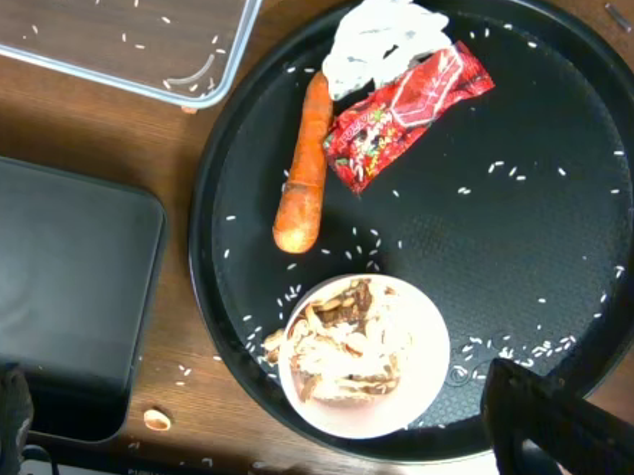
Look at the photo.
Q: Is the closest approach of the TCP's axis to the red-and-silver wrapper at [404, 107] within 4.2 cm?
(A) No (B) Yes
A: A
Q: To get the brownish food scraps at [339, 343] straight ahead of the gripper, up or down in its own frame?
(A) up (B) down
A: B
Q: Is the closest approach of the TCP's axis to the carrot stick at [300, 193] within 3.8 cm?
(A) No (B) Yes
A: A
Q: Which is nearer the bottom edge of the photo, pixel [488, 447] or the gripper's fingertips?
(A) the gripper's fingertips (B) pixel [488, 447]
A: B
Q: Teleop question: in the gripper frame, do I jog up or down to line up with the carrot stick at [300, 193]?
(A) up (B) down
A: B
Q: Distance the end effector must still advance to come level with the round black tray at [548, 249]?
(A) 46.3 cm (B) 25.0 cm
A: B
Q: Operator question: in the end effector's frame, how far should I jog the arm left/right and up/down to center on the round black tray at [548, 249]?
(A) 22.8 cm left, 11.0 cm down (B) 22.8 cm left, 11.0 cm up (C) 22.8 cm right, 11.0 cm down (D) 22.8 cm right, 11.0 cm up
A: C
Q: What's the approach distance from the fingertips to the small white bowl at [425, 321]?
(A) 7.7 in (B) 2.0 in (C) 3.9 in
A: A
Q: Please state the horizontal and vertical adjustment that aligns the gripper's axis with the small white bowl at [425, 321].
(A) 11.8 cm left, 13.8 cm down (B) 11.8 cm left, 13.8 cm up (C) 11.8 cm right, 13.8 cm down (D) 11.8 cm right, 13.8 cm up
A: C
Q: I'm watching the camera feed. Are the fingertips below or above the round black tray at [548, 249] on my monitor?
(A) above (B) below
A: B
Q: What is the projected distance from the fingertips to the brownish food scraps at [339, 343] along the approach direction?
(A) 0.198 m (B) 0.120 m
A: A
